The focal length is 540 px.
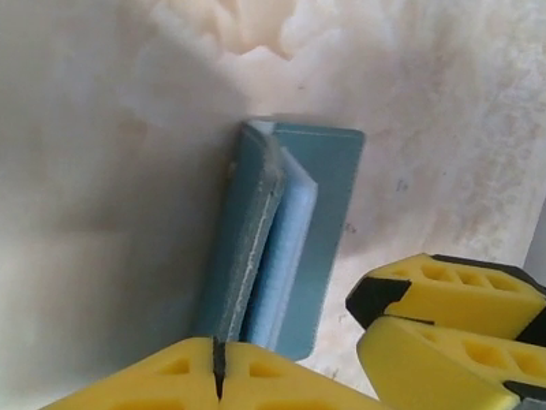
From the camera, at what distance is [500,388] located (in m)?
0.139

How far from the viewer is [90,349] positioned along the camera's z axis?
152 millimetres

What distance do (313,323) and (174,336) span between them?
0.267 feet

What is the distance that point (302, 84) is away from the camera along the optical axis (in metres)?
0.195

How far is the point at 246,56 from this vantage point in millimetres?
166

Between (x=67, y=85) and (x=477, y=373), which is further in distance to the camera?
(x=477, y=373)

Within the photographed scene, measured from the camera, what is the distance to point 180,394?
2.82 inches

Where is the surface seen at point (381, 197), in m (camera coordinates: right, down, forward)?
(0.055, -0.004, 0.282)

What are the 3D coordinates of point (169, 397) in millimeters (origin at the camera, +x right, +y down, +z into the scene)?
(-14, 25, 71)

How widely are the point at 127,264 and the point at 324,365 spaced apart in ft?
0.554

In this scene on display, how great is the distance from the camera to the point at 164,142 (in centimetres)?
14.9

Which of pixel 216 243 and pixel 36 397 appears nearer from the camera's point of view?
pixel 36 397

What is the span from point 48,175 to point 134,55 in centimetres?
3.7

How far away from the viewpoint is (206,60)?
0.501ft

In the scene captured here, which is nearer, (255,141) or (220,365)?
(220,365)

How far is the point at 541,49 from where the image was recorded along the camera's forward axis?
44.6 cm

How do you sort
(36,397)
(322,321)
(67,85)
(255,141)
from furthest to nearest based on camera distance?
(322,321)
(255,141)
(36,397)
(67,85)

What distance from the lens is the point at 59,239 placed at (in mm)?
131

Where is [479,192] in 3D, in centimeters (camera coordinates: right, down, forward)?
(15.6, -1.0, 42.6)

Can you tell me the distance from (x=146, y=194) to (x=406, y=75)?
0.160 meters

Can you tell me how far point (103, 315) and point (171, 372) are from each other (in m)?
0.079

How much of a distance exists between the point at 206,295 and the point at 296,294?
0.174ft

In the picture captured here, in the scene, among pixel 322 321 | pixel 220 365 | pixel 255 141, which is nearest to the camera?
pixel 220 365
